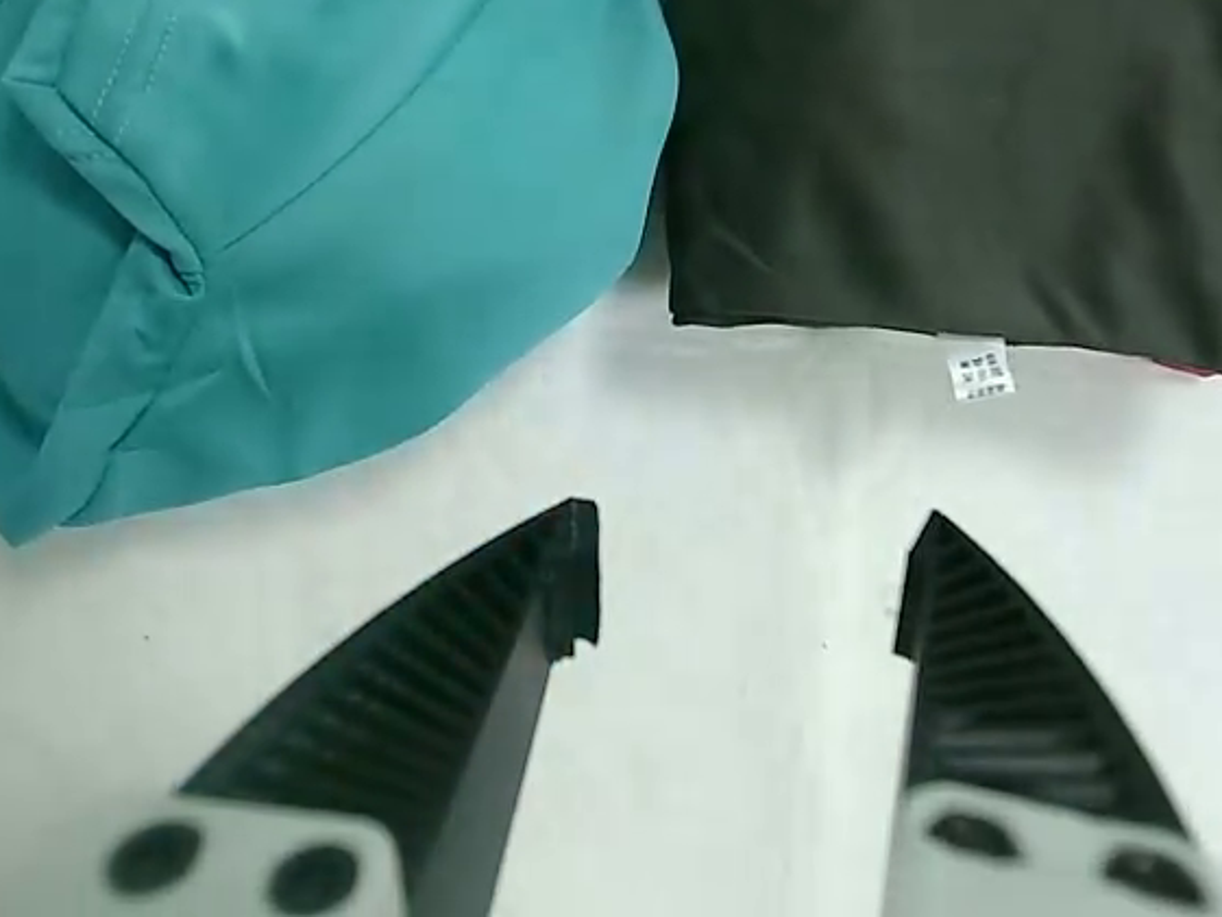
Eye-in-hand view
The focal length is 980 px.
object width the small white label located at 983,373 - 0.5 in
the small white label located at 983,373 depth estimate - 8.6 in
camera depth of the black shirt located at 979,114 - 8.6 in
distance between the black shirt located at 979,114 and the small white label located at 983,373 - 2.3 in
